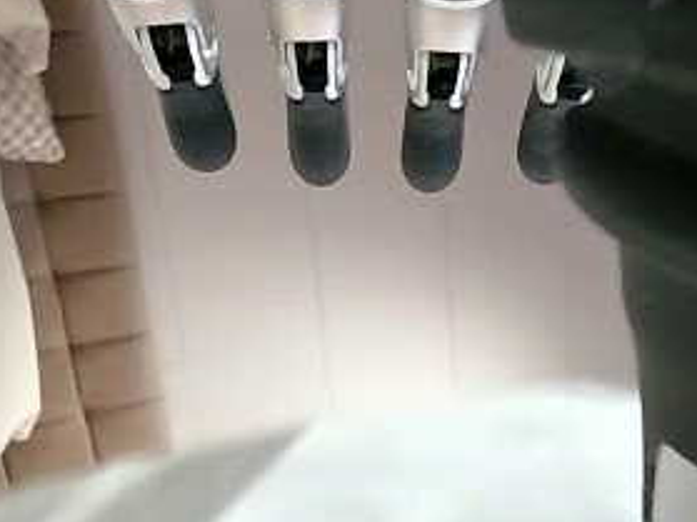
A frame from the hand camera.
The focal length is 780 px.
Weighing the point at (x=695, y=298) against the point at (x=420, y=56) for camera distance, the nearer is the point at (x=695, y=298).
From the camera, the point at (x=311, y=141) is more distant than the point at (x=605, y=58) by 13 cm.
The camera sees the point at (x=610, y=218) at a depth of 7 cm.
The distance from the camera to the point at (x=473, y=6) comes out to 16 cm.
From where the picture was taken, the point at (x=638, y=246) is about 6 cm away.
